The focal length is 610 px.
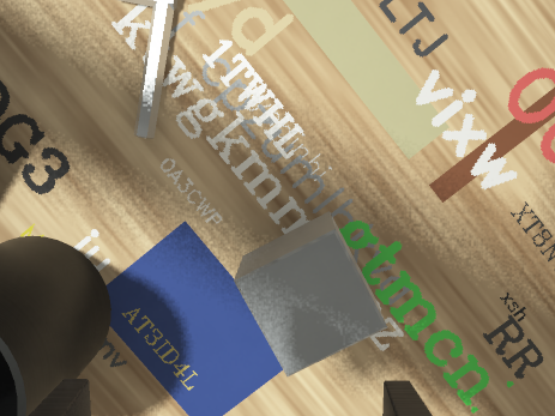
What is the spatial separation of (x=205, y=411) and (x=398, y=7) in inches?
8.50

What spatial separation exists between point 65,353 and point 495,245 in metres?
0.20

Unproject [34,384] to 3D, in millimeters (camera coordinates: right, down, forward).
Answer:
(-85, 61, 213)

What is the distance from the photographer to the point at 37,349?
0.22 m

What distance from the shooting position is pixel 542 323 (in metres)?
0.30

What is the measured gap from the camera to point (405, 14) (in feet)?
0.91

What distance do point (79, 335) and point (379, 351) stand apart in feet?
0.46

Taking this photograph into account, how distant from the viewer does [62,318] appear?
0.808 ft

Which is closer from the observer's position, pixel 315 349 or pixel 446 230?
pixel 315 349

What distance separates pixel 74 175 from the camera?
0.29 m

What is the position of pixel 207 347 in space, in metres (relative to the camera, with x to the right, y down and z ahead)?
(-0.034, 0.069, 0.303)

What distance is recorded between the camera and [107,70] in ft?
0.93

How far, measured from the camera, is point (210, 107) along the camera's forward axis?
0.936ft

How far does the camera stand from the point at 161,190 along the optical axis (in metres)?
0.29

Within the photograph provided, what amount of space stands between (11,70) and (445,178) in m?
0.21
